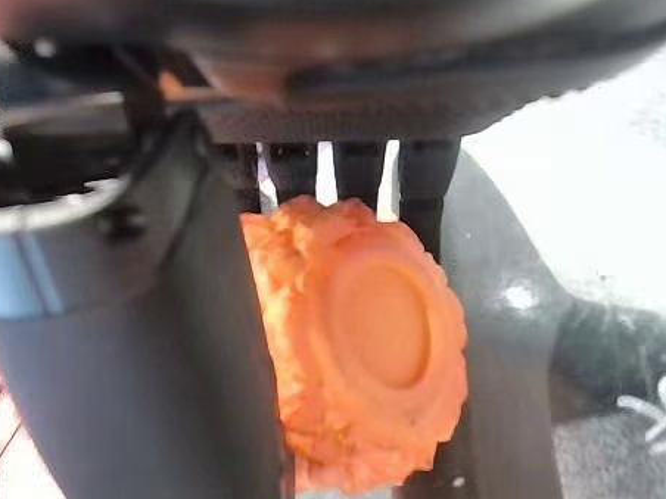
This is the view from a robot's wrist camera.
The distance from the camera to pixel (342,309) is 0.10 m.
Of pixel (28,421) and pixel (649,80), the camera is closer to pixel (28,421).
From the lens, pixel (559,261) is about 0.15 m away.
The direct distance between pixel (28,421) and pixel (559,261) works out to 0.15 m.
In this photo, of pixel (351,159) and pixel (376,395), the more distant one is pixel (351,159).
